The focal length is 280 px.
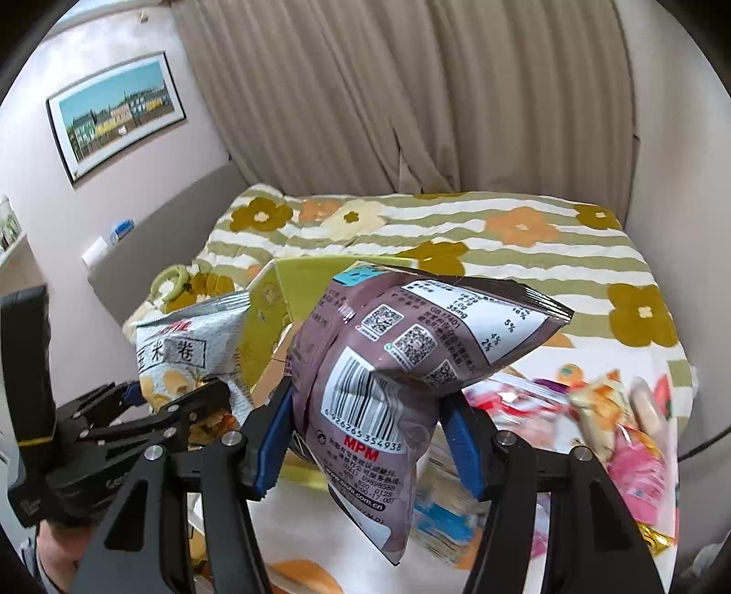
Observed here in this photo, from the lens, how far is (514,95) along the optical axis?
0.81m

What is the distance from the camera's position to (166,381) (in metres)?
0.15

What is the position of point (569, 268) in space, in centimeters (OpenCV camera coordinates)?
(63.5, -13.5, 70.0)

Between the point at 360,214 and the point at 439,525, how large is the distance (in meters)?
1.14

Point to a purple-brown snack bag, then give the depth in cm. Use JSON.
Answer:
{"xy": [410, 357], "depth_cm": 7.4}

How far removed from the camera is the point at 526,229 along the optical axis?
0.88 metres

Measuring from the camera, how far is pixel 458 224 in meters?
0.98

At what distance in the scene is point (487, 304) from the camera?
0.249 ft

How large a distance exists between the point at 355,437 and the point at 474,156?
1386 mm

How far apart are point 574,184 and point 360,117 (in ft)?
3.66

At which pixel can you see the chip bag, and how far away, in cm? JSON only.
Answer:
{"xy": [192, 343], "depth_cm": 15.9}

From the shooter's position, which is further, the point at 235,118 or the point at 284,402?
the point at 235,118

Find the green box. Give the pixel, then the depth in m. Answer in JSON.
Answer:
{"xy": [310, 283], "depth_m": 0.474}

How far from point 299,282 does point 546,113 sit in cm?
129.7

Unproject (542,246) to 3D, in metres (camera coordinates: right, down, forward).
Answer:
(0.599, -0.220, 0.801)

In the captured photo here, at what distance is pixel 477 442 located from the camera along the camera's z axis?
7.0 centimetres

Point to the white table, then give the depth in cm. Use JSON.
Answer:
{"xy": [320, 525], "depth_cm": 26.4}

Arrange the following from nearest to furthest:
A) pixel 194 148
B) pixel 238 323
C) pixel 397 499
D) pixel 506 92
pixel 397 499 → pixel 238 323 → pixel 506 92 → pixel 194 148

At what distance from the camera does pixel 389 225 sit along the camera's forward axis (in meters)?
1.10

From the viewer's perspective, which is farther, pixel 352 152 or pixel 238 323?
pixel 352 152

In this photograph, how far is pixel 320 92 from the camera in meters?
1.07
